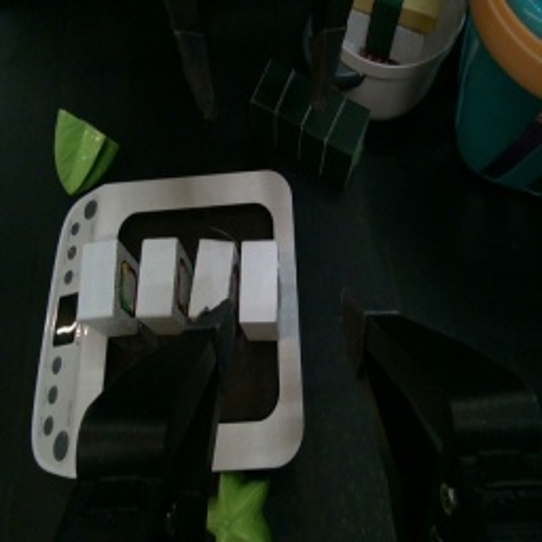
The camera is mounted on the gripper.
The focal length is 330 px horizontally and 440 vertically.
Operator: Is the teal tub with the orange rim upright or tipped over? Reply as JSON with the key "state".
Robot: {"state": "upright"}
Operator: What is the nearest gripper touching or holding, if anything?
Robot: Possibly touching a white block
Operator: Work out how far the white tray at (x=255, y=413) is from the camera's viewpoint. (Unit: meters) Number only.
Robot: 0.202
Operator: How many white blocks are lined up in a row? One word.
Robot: Four
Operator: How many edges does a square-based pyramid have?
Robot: Eight edges
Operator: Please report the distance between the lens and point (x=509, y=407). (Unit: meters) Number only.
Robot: 0.072
